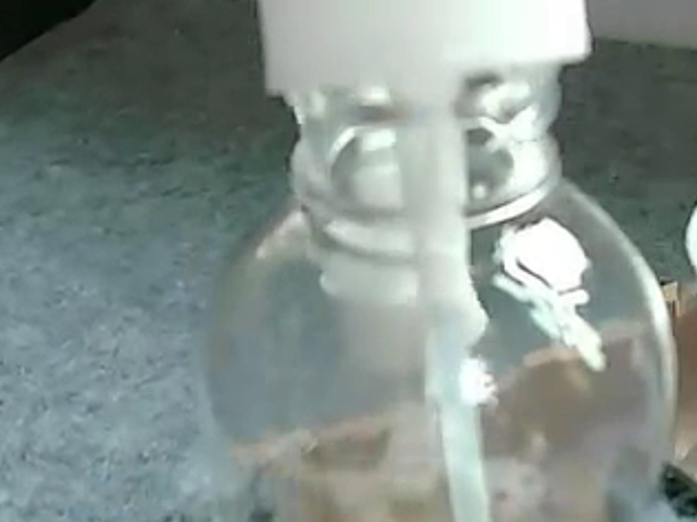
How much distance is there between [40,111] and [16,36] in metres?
0.10

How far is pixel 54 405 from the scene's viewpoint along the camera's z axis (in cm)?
32.3

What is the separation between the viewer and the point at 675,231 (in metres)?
0.34

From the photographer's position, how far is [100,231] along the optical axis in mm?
401

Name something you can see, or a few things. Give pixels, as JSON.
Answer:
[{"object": "clear bottle", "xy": [437, 472]}]

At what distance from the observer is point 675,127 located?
39.3cm

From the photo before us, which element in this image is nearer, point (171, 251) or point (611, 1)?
point (171, 251)

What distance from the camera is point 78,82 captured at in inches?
19.96

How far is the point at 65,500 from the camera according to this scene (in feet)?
0.95

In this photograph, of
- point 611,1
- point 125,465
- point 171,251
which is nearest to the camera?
point 125,465

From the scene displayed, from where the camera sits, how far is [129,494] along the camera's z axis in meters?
0.29

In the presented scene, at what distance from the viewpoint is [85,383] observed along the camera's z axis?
12.97 inches

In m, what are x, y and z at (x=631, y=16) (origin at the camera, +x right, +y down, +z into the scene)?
(0.119, -0.103, 0.433)

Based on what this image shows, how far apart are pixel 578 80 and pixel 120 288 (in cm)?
21.1

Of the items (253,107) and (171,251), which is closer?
(171,251)

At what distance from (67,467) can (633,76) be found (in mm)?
278

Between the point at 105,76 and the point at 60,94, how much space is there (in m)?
0.02

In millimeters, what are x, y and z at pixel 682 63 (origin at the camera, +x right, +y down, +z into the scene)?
(140, -82, 428)
